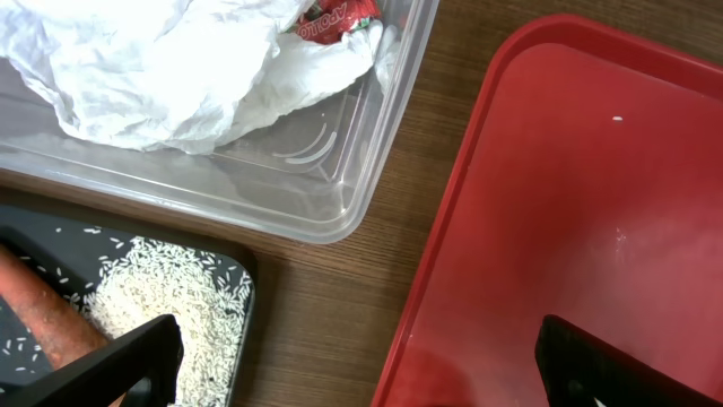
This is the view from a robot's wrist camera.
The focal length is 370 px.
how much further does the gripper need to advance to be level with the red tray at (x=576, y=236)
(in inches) 6.4
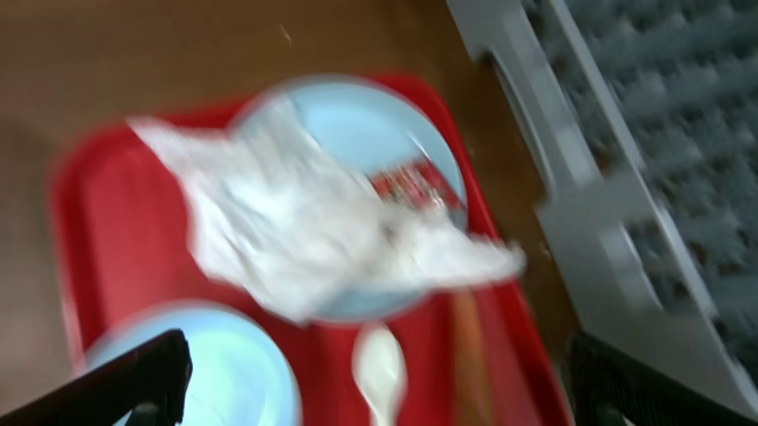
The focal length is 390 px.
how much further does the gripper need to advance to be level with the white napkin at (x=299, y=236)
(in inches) 5.8
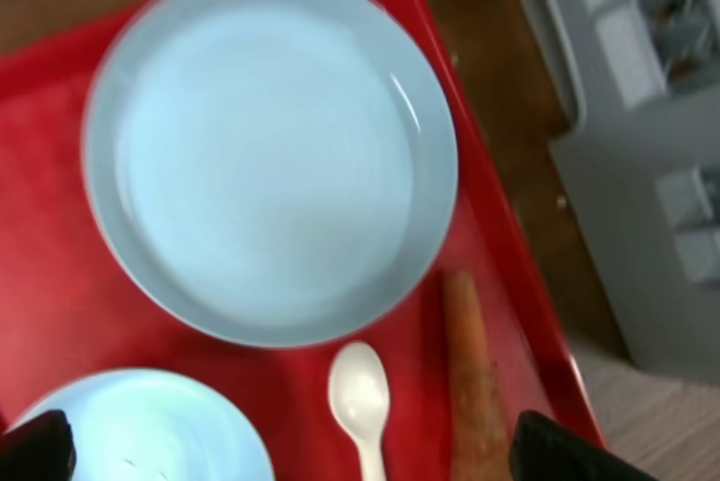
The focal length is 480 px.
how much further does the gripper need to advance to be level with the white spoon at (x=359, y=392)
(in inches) 5.0
